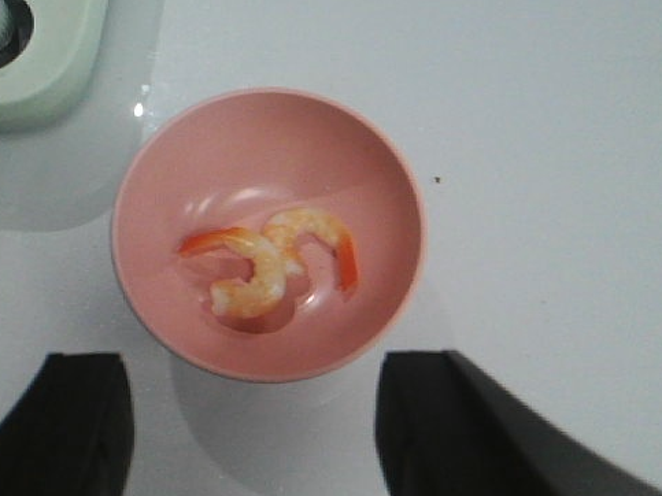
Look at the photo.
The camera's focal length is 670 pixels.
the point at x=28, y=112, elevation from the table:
47 millimeters
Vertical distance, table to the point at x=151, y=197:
42 millimeters
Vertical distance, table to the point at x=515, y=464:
242 millimeters
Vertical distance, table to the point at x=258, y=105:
52 millimeters
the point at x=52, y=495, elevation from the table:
245 millimeters
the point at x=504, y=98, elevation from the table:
0 millimeters
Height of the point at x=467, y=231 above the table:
0 millimeters
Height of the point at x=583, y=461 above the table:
244 millimeters
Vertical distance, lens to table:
329 millimeters
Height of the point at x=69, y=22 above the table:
58 millimeters
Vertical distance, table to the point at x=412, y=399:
228 millimeters
